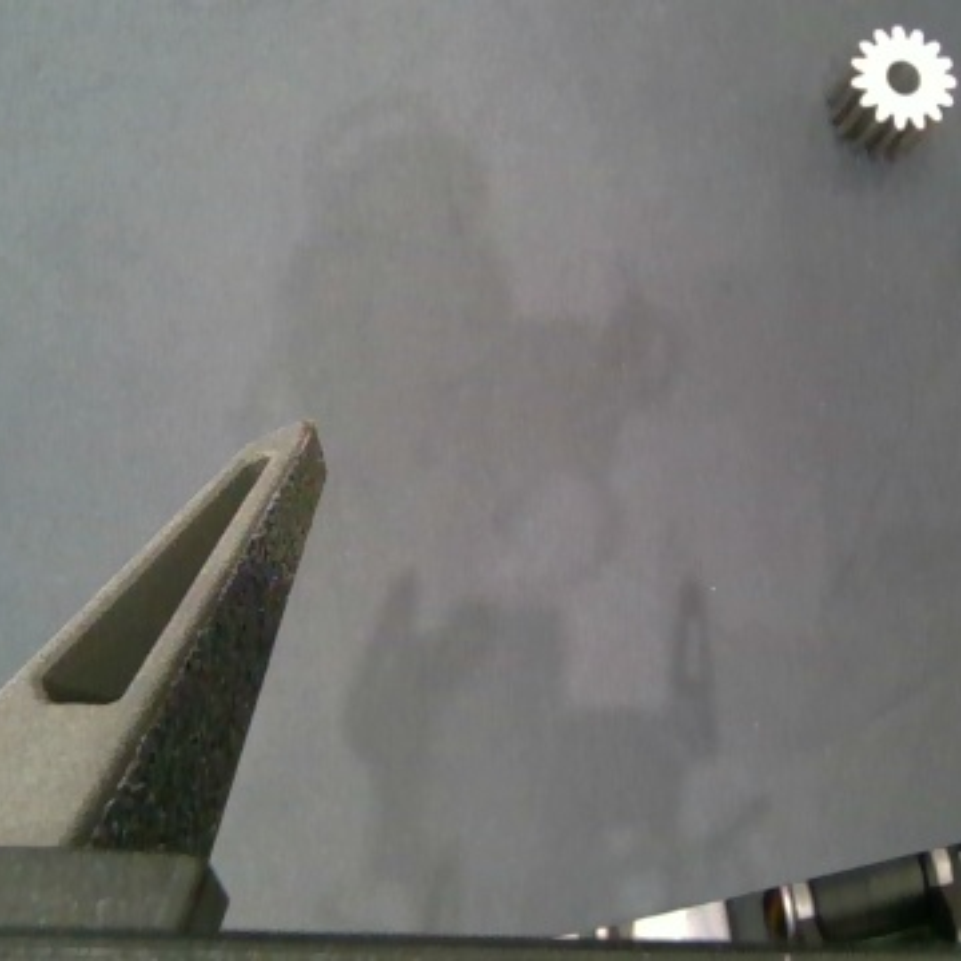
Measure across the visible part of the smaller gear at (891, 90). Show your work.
Actual size: about 4.0 cm
Edges: (852, 68), (940, 119)
Apparent size = sqrt((940 - 852)^2 + (119 - 68)^2) = 102 px
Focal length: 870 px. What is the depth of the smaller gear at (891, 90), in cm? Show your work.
Depth = focal length * actual size / apparent size = 870 * 4.0 / 102 = 34.1 cm
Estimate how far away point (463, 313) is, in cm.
33.4
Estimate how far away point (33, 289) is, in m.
0.316
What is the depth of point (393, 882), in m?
0.308
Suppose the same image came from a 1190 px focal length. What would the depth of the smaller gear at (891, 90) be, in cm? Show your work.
Depth = focal length * actual size / apparent size = 1190 * 4.0 / 102 = 46.7 cm
